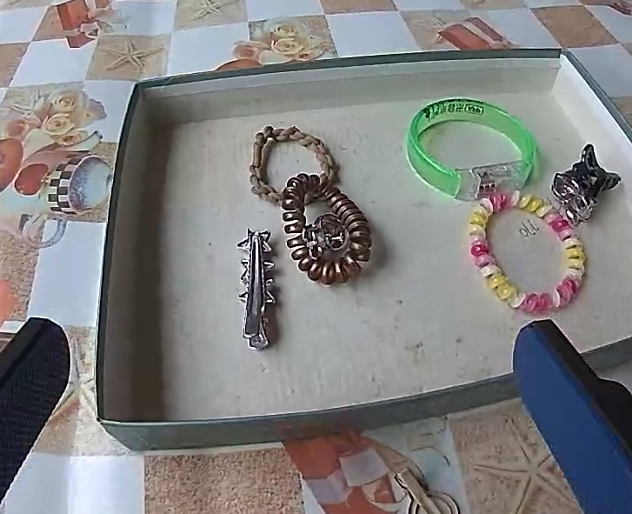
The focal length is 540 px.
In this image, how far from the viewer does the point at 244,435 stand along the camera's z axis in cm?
19.5

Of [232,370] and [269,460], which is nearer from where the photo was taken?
[269,460]

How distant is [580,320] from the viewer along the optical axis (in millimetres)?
239

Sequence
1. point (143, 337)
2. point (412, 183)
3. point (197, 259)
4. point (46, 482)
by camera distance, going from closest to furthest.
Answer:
point (46, 482)
point (143, 337)
point (197, 259)
point (412, 183)

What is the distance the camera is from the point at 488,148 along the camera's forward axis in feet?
1.01

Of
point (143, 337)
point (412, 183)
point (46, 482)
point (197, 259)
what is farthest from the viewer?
point (412, 183)

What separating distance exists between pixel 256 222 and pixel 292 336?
6.8 cm

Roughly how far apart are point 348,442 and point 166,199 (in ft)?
0.53

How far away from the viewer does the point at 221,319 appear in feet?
0.80

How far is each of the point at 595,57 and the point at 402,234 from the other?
260mm

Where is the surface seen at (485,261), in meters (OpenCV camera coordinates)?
(0.081, 0.004, 0.250)

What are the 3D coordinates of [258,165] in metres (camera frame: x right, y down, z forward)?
(-0.031, -0.050, 0.290)

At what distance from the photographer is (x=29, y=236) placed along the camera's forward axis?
0.870ft

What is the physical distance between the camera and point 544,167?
0.30m

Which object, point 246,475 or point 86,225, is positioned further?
point 86,225

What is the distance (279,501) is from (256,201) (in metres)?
0.15

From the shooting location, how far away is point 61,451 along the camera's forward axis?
0.20m

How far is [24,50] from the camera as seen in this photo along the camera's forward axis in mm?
372

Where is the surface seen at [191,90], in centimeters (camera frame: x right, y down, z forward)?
(-7.5, -10.0, 30.7)

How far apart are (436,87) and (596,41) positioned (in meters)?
0.19

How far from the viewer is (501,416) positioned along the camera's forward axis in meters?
0.22

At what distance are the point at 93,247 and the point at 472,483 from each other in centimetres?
21.7

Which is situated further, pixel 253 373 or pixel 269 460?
pixel 253 373
